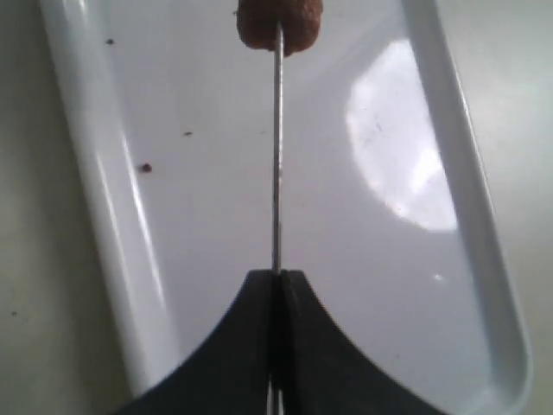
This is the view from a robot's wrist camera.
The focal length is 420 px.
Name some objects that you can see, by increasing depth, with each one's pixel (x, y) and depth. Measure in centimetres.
1. brown meat piece: [257, 21], 11.0 cm
2. white plastic tray: [388, 214], 20.8 cm

